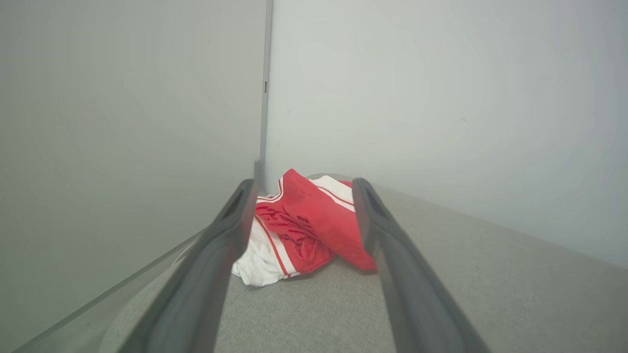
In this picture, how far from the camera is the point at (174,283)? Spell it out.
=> Six centimetres.
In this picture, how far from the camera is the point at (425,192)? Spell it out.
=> Sixty-seven centimetres.
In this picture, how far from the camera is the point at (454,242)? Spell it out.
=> Thirty-six centimetres.
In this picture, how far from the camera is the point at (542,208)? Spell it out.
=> Fifty-four centimetres.
